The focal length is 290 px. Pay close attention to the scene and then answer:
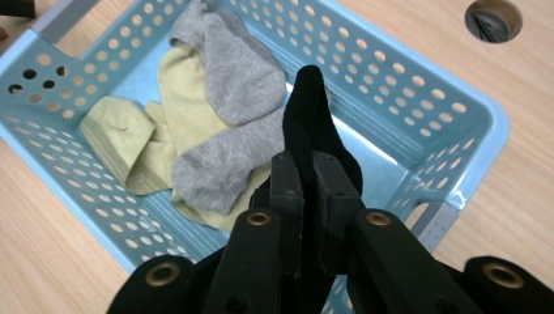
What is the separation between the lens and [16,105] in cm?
21.7

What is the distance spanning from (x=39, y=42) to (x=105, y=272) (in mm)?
190

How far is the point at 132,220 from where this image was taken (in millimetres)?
204

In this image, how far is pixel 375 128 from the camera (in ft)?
0.81

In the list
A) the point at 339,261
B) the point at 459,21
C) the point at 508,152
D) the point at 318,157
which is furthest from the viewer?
the point at 459,21

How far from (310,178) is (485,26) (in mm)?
291

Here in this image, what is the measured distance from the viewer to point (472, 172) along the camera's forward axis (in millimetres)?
156

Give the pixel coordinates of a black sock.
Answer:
[314,123]

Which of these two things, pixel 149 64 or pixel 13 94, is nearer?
pixel 13 94

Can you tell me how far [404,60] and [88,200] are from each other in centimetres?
22.3

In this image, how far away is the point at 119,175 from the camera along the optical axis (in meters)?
0.24

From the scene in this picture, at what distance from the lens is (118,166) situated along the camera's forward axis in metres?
0.24

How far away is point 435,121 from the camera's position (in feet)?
0.67

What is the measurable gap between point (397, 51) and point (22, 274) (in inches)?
13.93

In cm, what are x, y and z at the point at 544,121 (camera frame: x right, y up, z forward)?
(22.7, 3.0, 24.0)

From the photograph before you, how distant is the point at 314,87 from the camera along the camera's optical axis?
16.1 centimetres

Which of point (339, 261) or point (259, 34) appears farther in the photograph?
point (259, 34)

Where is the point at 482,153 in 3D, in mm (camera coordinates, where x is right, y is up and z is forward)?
(115, 2, 157)
